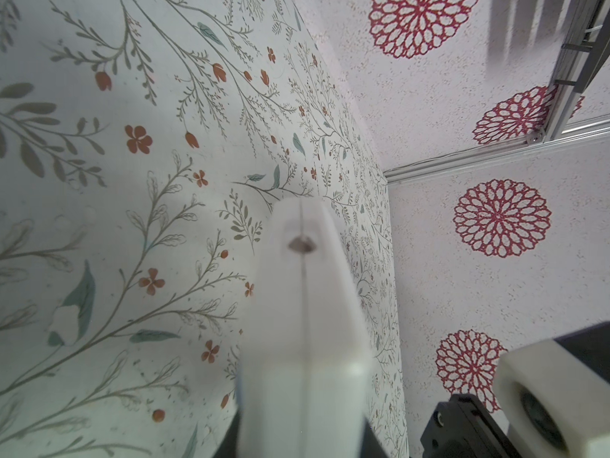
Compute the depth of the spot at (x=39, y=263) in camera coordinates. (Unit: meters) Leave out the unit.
0.108
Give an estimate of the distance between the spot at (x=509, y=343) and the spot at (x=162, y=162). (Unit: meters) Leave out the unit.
0.796
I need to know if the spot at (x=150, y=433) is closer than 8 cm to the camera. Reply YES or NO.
NO.
